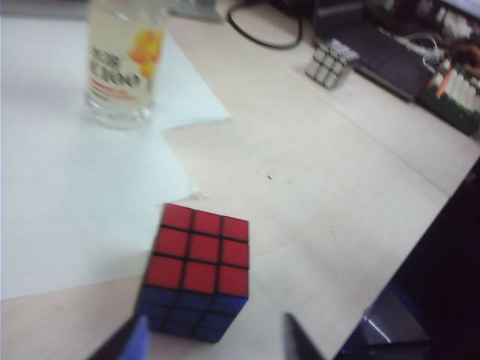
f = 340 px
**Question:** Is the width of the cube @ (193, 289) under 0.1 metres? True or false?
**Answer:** True

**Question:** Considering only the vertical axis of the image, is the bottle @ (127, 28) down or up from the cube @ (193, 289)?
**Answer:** Up

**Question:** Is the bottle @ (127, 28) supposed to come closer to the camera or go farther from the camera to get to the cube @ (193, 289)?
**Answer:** Closer

